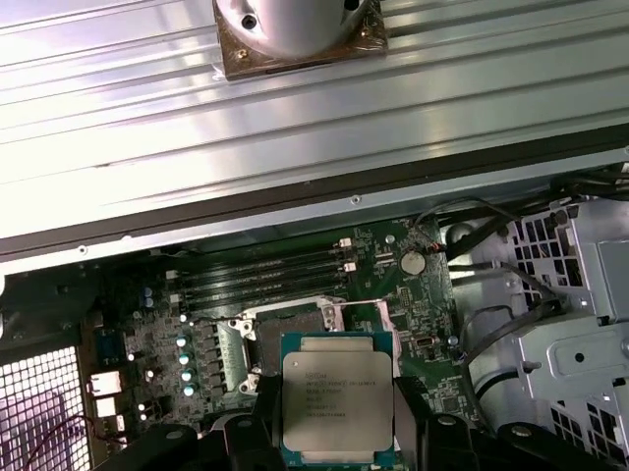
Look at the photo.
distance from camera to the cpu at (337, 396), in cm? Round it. approx. 14 centimeters
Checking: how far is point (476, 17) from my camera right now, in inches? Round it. approx. 15 inches
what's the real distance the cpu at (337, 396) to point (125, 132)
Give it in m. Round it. approx. 0.34 meters
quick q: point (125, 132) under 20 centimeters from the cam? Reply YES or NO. NO
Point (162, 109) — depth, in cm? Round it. approx. 38 centimeters
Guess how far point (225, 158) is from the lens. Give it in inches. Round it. approx. 15 inches
